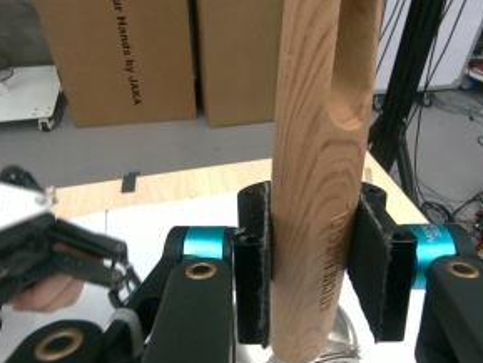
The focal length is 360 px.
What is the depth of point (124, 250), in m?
0.27
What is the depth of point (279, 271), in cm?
10.3
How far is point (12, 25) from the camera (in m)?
2.15
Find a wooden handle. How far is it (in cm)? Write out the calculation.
Position in the image: (303, 178)
Edge pixels: (273, 176), (360, 184)
Span in the image = sqrt((360 - 273)^2 + (184 - 176)^2) = 87 px
True span: about 2.1 cm
Distance = focal length * true span / span in the image = 360 * 2.1 / 87 = 8.7 cm
